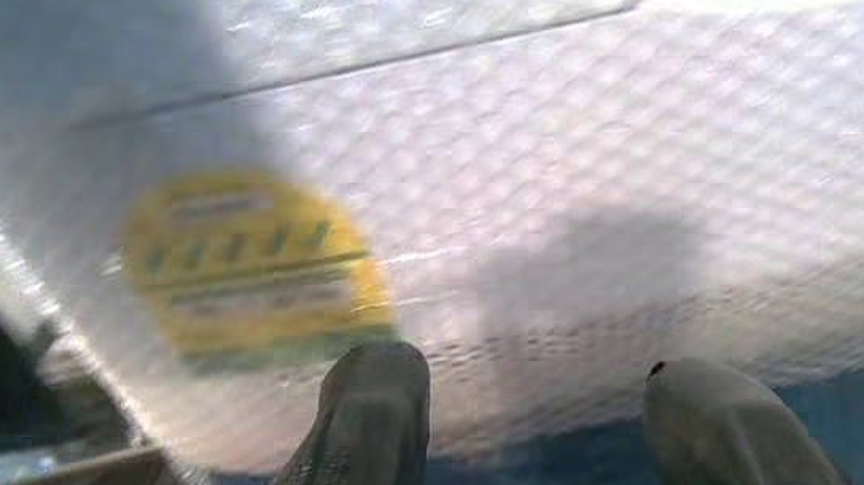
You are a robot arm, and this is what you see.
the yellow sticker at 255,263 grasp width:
80 millimeters.
